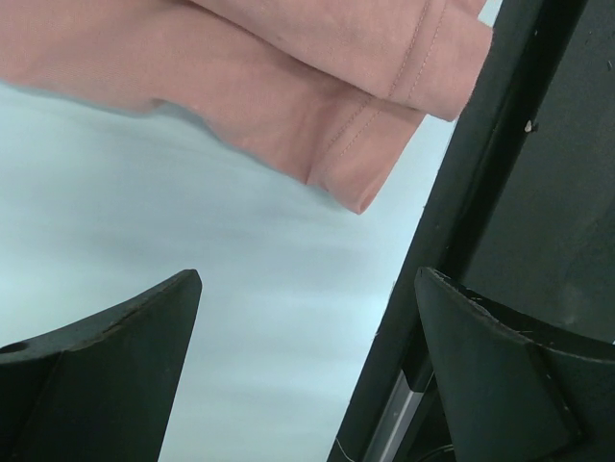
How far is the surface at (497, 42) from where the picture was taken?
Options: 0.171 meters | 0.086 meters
0.171 meters
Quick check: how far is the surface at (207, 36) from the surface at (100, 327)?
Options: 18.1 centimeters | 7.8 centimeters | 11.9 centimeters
11.9 centimeters
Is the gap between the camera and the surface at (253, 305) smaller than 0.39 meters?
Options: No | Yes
Yes
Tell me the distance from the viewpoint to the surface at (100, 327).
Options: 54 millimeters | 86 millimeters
86 millimeters
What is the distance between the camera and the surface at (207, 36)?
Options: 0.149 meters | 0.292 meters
0.149 meters
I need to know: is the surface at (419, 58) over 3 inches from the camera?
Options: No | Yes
Yes
